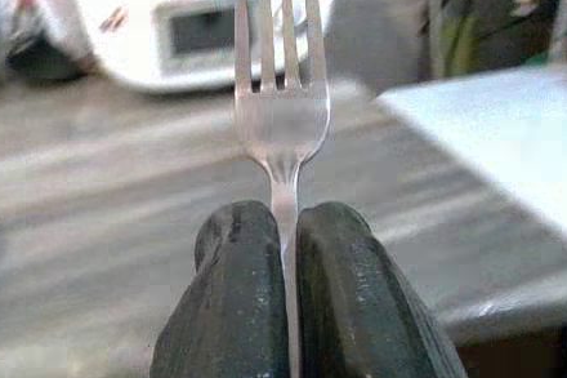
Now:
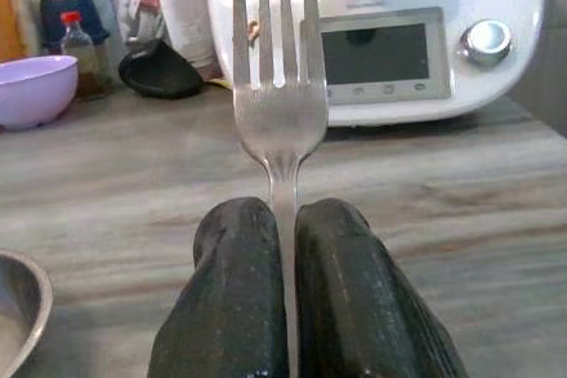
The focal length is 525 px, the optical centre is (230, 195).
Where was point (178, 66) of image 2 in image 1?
[57, 58]
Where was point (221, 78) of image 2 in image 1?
[95, 66]
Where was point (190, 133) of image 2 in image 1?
[73, 109]
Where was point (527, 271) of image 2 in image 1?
hidden
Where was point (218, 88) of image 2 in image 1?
[94, 75]
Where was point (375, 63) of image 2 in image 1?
[214, 40]
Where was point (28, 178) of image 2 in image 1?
out of view
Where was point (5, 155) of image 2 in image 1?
out of view
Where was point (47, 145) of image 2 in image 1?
out of view
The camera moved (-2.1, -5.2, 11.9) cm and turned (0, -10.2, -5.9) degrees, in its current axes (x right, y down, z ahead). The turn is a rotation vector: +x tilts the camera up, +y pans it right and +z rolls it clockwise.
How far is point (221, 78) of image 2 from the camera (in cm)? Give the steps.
Same point in image 1: (95, 66)
Lens distortion: small
With the camera's turn undone = (95, 66) rotated by (0, 10.2, 5.9) degrees = (205, 61)
Parallax in y = 61 - 78 = -17 px
Pixels from centre = 61 - 195 = -134 px
Depth = (focal length * move down - pixels from centre * move ahead) / parallax = (525 * (-5.2) - (-134) * 11.9) / (-17) = (-2730 - (-1594.6)) / (-17) = -1135.4 / (-17) = 66.8 cm
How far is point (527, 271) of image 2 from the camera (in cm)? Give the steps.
Same point in image 1: hidden, so can't triangulate
Depth: about 25.3 cm
